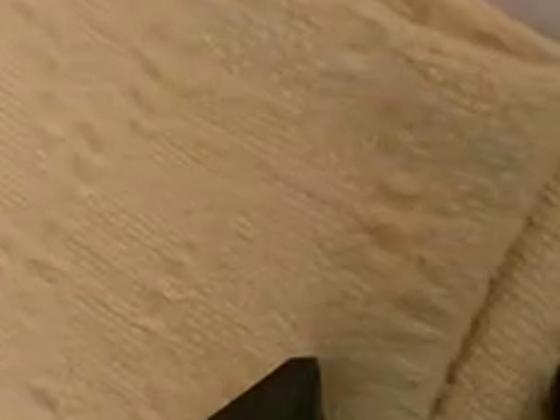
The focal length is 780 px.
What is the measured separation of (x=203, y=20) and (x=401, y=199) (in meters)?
0.04

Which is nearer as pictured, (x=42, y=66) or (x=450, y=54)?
(x=450, y=54)

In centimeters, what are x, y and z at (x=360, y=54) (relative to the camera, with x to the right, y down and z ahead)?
(1.2, -2.2, 11.1)

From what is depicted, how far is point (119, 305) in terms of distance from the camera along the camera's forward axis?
12.8 centimetres

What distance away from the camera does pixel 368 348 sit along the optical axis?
11.2cm

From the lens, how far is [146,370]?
0.417 ft

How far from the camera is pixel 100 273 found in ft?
0.42

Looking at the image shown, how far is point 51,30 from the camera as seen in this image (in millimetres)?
129

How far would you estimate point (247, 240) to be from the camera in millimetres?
119

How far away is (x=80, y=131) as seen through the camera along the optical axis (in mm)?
129

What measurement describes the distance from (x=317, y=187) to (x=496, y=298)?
30mm

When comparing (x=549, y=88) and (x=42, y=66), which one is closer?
(x=549, y=88)

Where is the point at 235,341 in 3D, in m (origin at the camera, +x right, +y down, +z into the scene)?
(-0.007, 0.020, 0.121)

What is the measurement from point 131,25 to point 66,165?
0.081 ft

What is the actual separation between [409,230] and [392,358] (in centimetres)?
1.9

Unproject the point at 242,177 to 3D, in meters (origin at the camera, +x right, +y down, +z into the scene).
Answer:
(-0.005, -0.005, 0.119)

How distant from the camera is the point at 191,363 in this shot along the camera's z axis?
124 mm

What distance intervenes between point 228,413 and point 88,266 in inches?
2.06

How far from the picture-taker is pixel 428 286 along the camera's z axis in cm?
10.9
